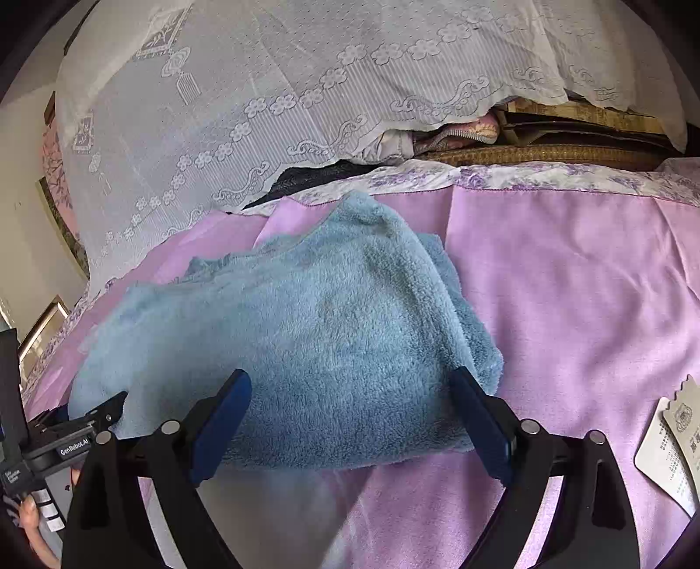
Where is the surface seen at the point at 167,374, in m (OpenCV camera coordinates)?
(-0.131, 0.055, 0.153)

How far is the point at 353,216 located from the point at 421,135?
32.1 centimetres

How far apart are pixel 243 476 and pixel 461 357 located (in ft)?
0.430

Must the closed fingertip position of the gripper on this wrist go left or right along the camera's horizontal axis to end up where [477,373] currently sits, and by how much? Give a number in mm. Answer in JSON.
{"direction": "right", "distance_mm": 59}

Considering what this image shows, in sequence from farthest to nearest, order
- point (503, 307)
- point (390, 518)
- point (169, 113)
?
1. point (169, 113)
2. point (503, 307)
3. point (390, 518)

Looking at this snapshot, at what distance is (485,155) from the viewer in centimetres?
36.5

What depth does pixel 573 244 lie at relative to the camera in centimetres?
16.7

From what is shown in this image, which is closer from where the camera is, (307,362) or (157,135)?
(307,362)

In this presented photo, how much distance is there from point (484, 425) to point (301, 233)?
0.300m

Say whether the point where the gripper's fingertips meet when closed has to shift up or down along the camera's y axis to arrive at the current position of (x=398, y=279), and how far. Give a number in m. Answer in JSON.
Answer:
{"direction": "up", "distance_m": 0.047}

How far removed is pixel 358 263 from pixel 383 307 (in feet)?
0.142

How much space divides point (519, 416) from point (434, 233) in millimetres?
175

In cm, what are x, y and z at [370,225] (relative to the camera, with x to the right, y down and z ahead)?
(1.4, -5.7, 20.5)

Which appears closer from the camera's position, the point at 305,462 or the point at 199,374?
the point at 305,462

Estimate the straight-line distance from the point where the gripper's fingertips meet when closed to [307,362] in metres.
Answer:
0.024

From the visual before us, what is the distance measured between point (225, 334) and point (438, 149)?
455 mm

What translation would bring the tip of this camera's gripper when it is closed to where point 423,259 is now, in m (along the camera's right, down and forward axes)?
(0.040, -0.059, 0.022)

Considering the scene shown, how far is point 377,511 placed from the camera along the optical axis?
92 mm

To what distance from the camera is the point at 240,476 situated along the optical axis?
0.116m

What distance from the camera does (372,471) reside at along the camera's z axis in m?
0.108

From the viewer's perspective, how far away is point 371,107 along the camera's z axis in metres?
0.380

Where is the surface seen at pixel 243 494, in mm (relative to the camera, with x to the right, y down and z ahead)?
(-58, 105, 107)

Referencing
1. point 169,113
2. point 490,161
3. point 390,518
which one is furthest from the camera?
point 169,113

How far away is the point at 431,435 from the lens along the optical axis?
0.326 feet

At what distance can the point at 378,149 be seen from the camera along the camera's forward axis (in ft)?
1.418

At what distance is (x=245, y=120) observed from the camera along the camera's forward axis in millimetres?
431

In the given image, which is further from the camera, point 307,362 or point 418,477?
point 307,362
